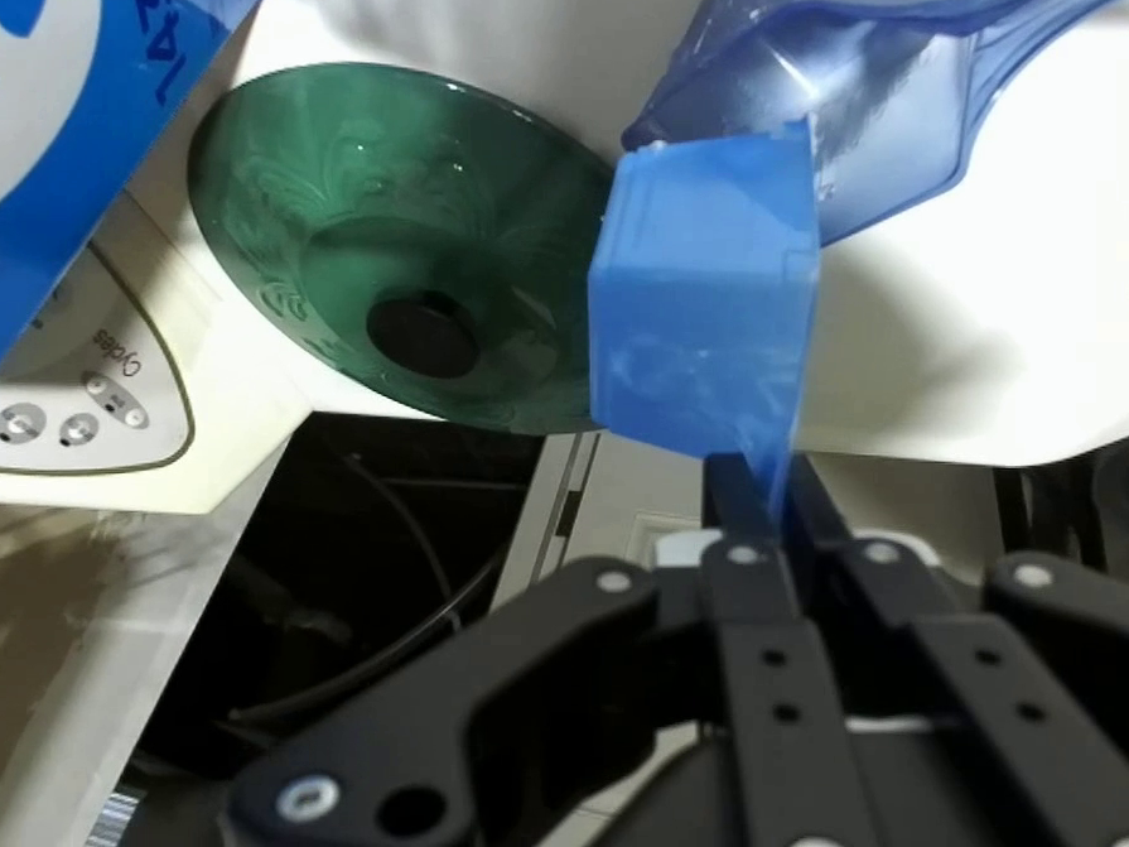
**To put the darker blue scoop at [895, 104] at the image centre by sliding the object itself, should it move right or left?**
left

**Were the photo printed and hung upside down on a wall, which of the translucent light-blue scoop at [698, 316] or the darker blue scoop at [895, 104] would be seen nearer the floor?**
the darker blue scoop

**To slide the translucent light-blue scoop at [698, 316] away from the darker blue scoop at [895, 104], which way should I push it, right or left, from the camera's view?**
left

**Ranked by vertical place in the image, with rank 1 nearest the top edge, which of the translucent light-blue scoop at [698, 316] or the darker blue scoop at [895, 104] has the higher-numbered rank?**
the translucent light-blue scoop

